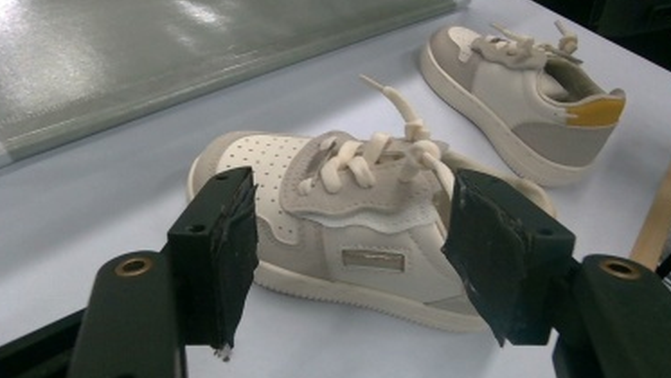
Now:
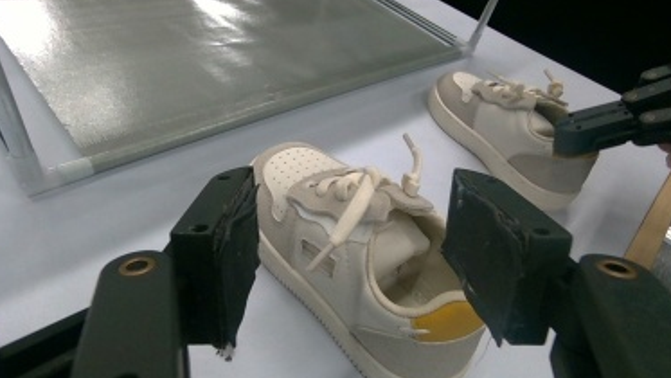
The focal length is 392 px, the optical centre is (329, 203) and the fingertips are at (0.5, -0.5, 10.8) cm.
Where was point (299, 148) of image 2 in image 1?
[262, 136]
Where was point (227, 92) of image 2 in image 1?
[183, 55]
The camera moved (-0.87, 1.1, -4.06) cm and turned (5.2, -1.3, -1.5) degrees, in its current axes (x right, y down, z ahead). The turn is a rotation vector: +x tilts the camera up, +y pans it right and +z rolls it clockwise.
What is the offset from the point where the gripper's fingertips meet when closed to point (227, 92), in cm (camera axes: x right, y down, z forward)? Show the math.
In image 1: (183, 55)
Lens distortion: small
Corrected for the turn = (183, 55) rotated by (-5.2, 1.3, 1.5) degrees = (200, 92)
Parallax in x = 200 - 227 = -27 px
Pixels from centre = 200 - 329 = -129 px
Depth = (focal length · move right - pixels from centre · move ahead) / parallax = (392 · (-0.87) - (-129) · (-4.06)) / (-27) = (-341.04 - 523.74) / (-27) = -864.78 / (-27) = 32.0 cm
Right of the camera = (x - centre x) · depth / focal length = (227 - 329) · 32.0 / 392 = -8.3 cm
Down from the camera = (y - centre y) · depth / focal length = (92 - 203) · 32.0 / 392 = -9.1 cm
From the fingertips = (right, down, depth) - fingertips = (-8.3, -9.1, 32.0) - (0.5, -0.5, 10.8) = (-8.8, -8.6, 21.2) cm
Between the fingers? no
